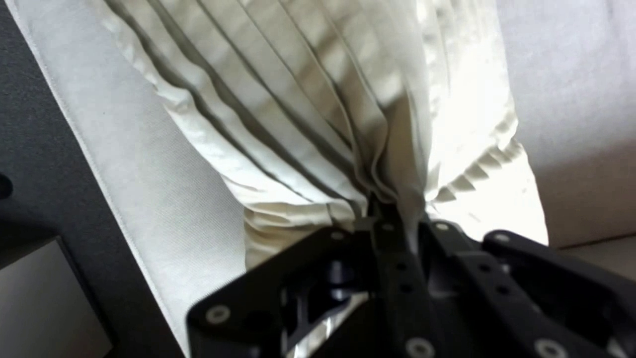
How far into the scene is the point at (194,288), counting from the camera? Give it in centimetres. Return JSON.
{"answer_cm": 41.4}
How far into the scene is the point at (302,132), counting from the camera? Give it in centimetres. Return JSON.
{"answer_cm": 15.1}
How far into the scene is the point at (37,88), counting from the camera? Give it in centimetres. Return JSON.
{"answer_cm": 81.9}
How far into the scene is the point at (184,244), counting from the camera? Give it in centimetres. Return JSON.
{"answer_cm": 39.5}
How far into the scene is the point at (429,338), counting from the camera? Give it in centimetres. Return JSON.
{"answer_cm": 7.1}
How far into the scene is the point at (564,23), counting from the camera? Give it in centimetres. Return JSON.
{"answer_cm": 35.6}
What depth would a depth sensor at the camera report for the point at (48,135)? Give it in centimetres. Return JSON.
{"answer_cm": 85.2}
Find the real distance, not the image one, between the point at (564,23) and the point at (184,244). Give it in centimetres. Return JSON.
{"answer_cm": 44.7}
